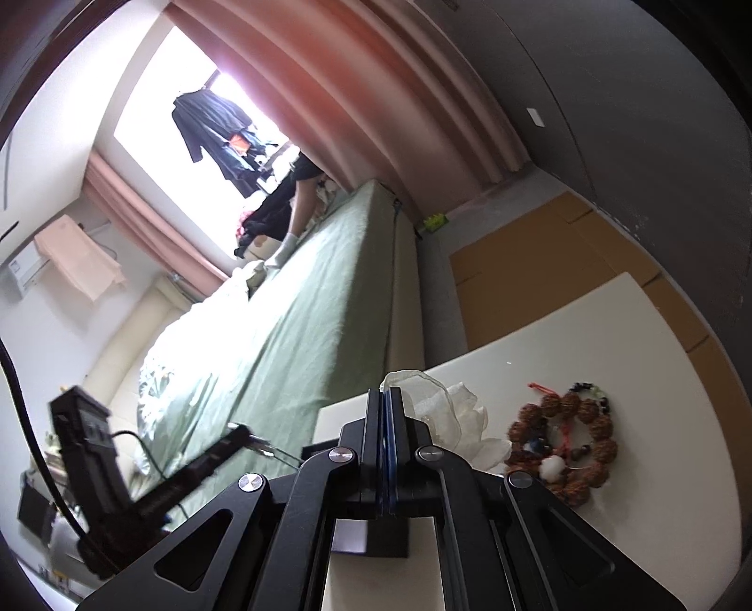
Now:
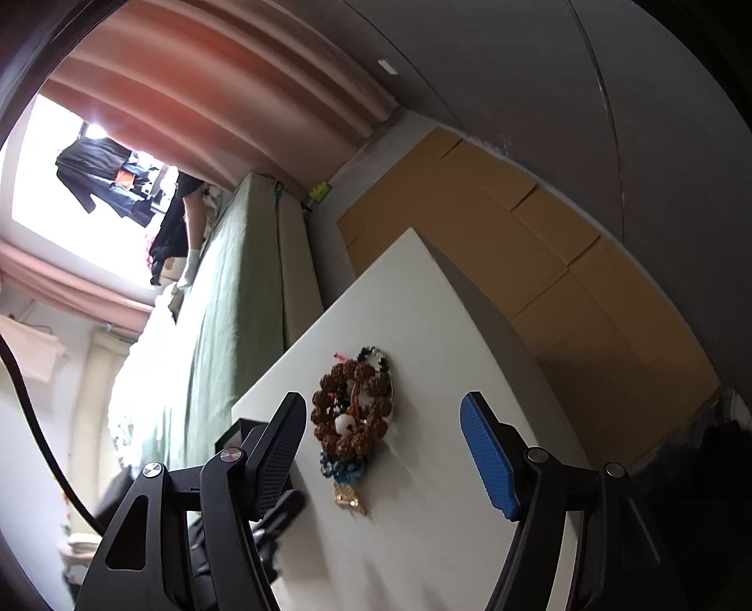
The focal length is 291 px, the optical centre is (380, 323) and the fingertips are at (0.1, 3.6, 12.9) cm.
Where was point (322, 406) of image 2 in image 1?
[521, 441]
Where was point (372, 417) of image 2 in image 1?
[594, 463]
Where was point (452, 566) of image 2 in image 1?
out of view
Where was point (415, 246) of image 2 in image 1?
[633, 290]
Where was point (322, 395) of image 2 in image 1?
[524, 429]
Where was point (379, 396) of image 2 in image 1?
[602, 439]
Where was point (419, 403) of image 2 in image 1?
[640, 452]
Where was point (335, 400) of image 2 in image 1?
[540, 437]
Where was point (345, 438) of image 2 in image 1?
[558, 485]
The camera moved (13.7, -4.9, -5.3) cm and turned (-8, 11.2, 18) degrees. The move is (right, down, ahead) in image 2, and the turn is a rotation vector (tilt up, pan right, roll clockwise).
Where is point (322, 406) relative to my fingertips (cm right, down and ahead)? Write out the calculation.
Match in image 1: (521, 441)
Lens distortion: too large to triangulate
Estimated depth ≈ 25.8 cm
Right of the camera ≈ -5.4 cm
Down from the camera ≈ 7.7 cm
From the fingertips = (right, down, depth) - fingertips = (-5.4, 7.7, 25.8) - (0.1, 3.6, 12.9) = (-5.5, 4.1, 12.9) cm
Between the fingers? no
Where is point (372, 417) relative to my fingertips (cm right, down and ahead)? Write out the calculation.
Match in image 1: (594, 463)
Lens distortion: too large to triangulate
Estimated depth ≈ 22.2 cm
Right of the camera ≈ -0.7 cm
Down from the camera ≈ 7.5 cm
From the fingertips = (right, down, depth) - fingertips = (-0.7, 7.5, 22.2) - (0.1, 3.6, 12.9) = (-0.8, 3.9, 9.3) cm
Between the fingers? no
